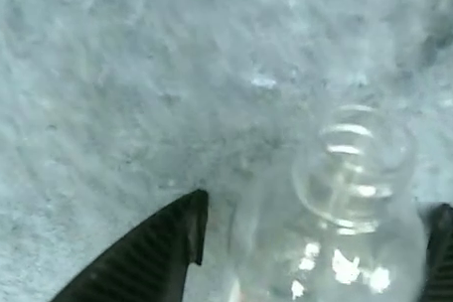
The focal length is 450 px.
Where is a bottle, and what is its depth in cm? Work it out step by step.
Location: (320, 250)
Edge pixels: (229, 231), (424, 237)
Size in pixels = √((424 − 229)² + (237 − 231)²) = 195 px
Physical size ≈ 5.0 cm
Distance from the camera = focal length × physical size ÷ size in pixels = 450 × 5.0 ÷ 195 = 11.5 cm
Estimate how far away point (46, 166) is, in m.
0.12
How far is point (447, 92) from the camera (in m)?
0.09
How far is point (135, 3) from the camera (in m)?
0.09
